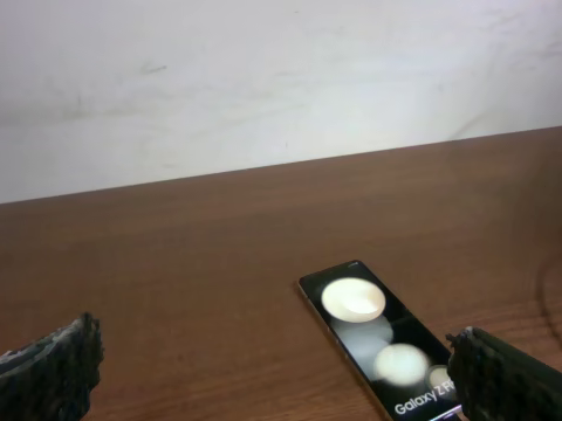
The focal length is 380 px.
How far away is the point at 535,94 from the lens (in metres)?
0.665

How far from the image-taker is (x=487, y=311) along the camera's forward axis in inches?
12.71

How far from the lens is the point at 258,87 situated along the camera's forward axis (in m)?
0.569

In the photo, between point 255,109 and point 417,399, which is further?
point 255,109

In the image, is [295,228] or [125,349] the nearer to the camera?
[125,349]

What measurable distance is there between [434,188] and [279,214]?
0.222 metres

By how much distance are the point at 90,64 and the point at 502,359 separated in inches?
22.71

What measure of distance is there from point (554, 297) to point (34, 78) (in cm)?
65.0

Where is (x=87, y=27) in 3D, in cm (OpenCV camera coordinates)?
(-25.2, -23.8, 49.2)

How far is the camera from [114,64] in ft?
1.699

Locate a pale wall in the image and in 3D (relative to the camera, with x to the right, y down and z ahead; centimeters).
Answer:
[259, 81], at (-3.2, -19.2, 56.6)

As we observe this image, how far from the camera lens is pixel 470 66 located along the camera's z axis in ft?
2.026

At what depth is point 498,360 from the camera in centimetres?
8.0

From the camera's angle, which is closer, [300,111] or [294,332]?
[294,332]

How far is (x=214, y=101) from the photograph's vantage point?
56.7 cm

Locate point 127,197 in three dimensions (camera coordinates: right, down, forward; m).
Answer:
(-0.228, -0.020, 0.565)

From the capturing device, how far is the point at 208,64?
542mm

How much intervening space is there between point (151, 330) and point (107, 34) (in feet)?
1.293
